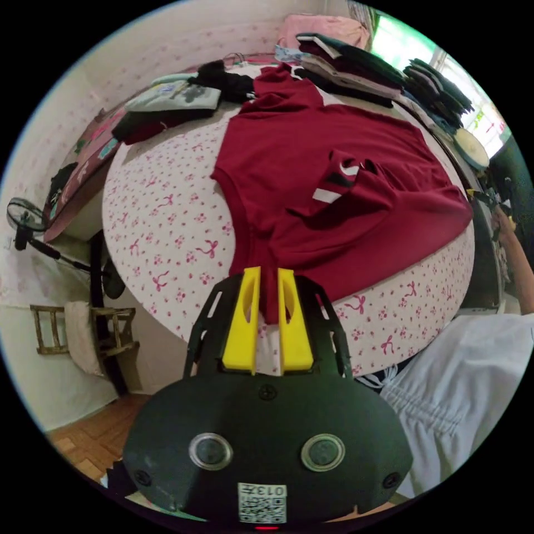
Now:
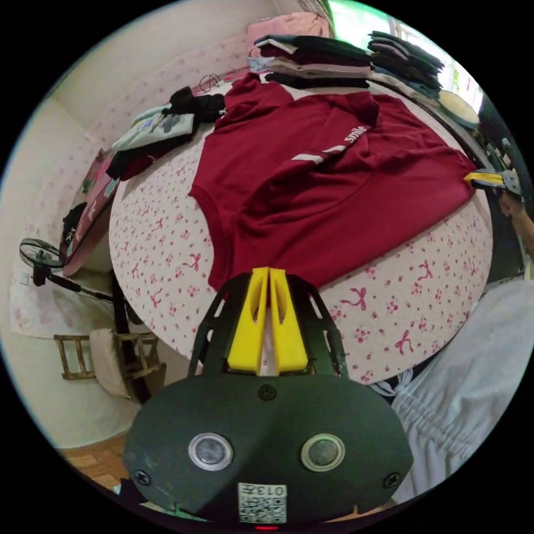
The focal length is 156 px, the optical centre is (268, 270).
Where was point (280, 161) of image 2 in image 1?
[306, 163]
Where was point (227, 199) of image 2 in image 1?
[252, 191]
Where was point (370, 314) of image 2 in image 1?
[366, 318]
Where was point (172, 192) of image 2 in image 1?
[186, 168]
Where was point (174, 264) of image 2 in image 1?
[185, 247]
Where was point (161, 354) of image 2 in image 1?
[135, 332]
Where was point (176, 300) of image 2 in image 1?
[185, 286]
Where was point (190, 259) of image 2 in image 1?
[205, 245]
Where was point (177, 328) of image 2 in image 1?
[184, 315]
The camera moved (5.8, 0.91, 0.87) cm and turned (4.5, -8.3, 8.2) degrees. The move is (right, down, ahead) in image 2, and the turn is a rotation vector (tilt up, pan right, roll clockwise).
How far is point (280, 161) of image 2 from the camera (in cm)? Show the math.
Match in image 1: (306, 163)
Lens distortion: too large to triangulate
Depth by eye ≈ 23.5 cm
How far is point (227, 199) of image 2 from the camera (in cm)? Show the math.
Match in image 1: (252, 191)
Lens distortion: too large to triangulate
Depth by eye ≈ 23.5 cm
